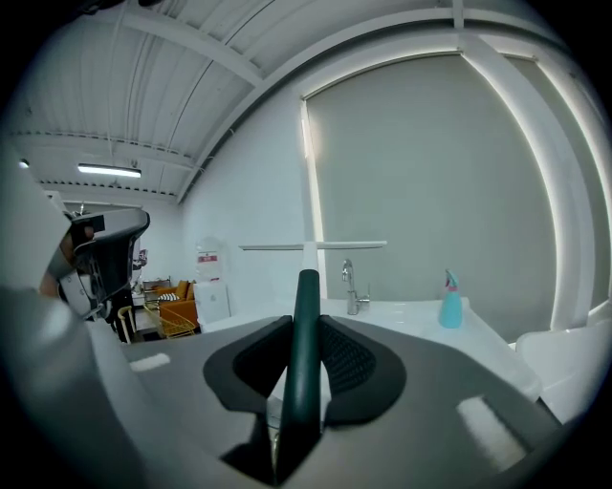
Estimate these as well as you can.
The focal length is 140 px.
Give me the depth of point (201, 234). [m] 1.883 m.
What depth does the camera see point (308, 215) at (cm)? 87.8 cm.
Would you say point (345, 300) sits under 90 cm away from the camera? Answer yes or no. Yes.
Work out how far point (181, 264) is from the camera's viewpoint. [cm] 283.7 cm.
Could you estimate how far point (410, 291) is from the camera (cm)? 63.9 cm.
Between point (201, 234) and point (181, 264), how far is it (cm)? 186.6 cm.
